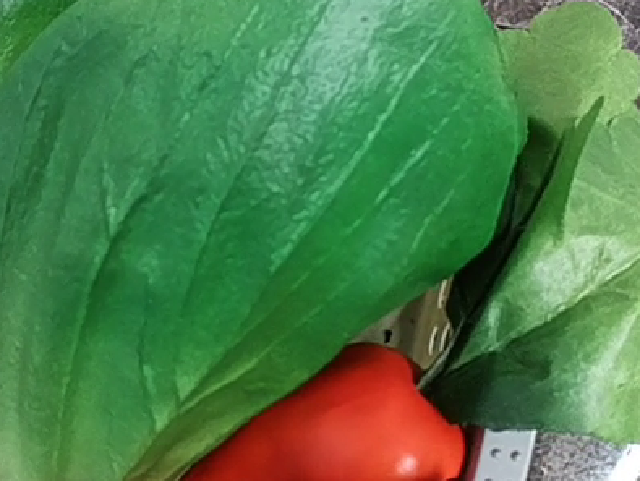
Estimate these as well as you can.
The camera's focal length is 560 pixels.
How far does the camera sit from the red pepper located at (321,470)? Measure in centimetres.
9.2 cm

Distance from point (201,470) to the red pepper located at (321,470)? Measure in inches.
1.1 in

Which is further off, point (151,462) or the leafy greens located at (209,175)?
Point (151,462)

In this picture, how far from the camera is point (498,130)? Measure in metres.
0.077 m

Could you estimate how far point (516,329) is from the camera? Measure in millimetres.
98 mm

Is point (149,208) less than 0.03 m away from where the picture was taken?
No

